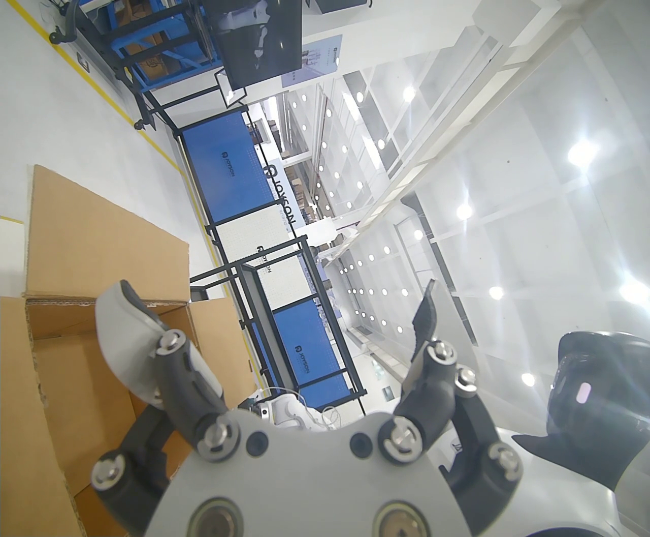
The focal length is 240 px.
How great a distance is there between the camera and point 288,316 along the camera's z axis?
3295 millimetres

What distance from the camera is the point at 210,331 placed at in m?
0.517

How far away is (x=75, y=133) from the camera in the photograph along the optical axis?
1.394 metres

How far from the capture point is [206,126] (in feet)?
11.104

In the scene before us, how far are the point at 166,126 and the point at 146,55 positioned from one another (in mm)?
1109

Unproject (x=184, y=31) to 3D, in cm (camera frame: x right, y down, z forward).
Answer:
(-115.3, -219.5, 203.9)

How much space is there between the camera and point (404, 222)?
6169 mm

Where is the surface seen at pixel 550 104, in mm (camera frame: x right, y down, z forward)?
(3640, -2548, 3313)

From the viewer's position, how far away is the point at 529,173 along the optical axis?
3.944m

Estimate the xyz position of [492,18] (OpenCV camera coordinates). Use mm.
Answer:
(2316, -3226, 2708)

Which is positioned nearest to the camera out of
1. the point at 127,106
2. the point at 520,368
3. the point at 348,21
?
the point at 127,106

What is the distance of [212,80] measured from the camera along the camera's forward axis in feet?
9.240

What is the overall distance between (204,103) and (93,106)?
5.946 ft

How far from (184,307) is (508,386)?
6931mm

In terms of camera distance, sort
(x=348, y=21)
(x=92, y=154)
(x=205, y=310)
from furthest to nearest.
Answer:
1. (x=348, y=21)
2. (x=92, y=154)
3. (x=205, y=310)

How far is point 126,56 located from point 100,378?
3.110m

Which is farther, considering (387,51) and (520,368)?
(520,368)

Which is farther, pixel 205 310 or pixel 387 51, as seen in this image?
pixel 387 51

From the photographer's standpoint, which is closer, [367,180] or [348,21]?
[348,21]

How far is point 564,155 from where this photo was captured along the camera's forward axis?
3363mm

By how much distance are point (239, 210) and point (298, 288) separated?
1340 mm

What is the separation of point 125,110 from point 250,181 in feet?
5.049

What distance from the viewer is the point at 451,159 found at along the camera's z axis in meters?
5.302
